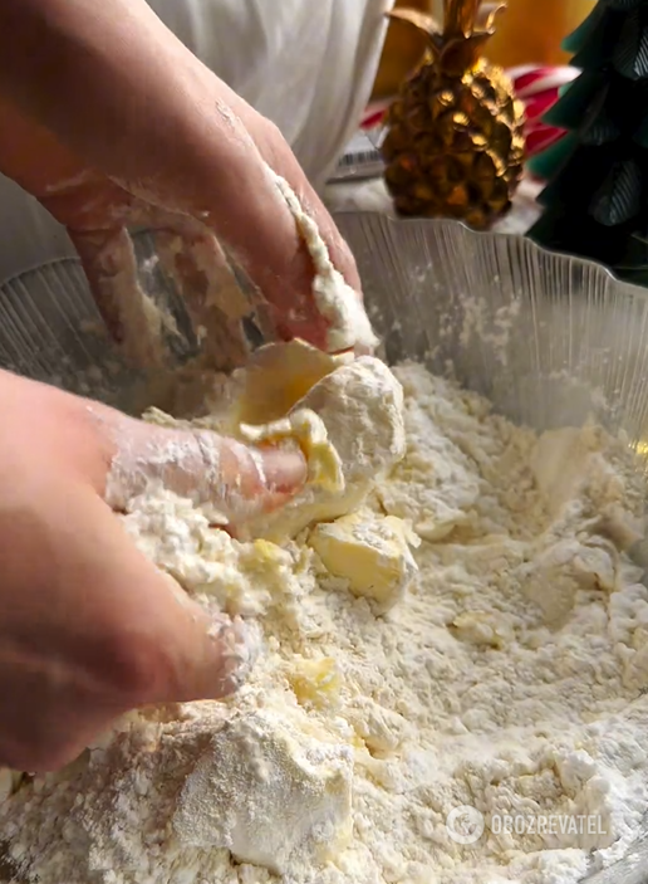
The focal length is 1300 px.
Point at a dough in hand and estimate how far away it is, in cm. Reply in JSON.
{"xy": [340, 447], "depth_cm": 37.1}
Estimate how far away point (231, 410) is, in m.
0.395
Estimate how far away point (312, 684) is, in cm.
34.4
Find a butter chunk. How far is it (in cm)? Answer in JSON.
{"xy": [269, 792], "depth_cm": 31.4}
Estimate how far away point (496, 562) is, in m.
0.393
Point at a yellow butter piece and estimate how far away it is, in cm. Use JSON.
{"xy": [281, 380], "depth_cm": 40.2}
